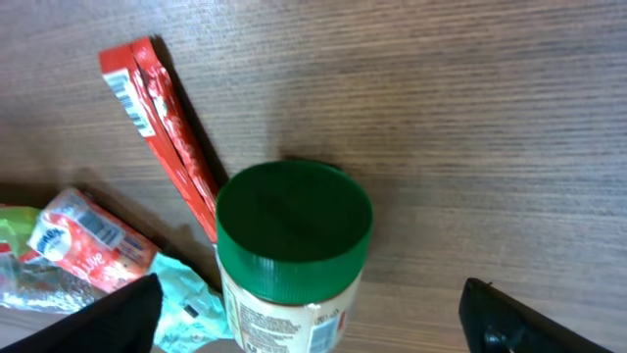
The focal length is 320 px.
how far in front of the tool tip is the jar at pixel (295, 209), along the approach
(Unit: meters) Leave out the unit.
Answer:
0.041
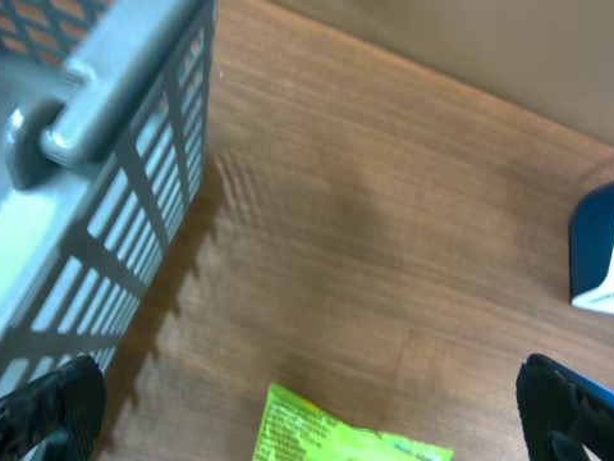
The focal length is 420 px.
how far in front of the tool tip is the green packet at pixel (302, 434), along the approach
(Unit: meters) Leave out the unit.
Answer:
0.141
